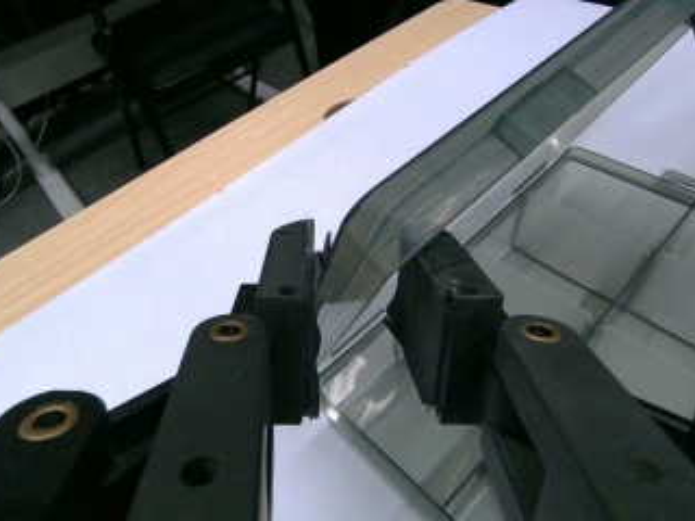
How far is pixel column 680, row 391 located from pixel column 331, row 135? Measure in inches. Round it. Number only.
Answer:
11
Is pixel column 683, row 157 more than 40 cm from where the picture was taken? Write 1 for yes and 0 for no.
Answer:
0
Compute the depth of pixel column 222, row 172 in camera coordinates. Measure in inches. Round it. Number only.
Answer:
15
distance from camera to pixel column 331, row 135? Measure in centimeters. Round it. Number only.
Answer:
36
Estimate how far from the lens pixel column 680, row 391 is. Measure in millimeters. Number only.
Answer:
214
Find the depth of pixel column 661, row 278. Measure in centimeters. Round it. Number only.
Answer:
22
